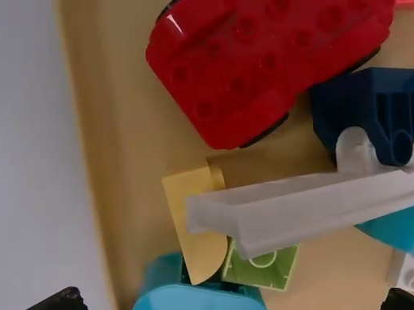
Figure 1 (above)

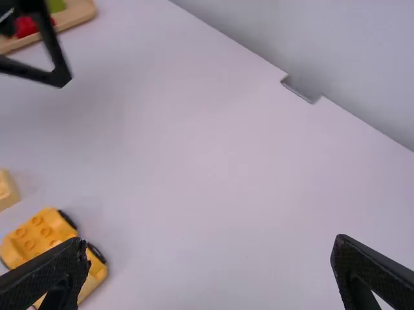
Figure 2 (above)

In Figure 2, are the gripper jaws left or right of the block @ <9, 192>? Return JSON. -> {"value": "right"}
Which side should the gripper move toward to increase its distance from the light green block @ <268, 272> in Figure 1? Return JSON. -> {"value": "left"}
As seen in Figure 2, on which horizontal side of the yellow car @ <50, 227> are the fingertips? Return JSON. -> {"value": "right"}
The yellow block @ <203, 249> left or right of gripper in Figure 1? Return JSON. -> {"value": "left"}
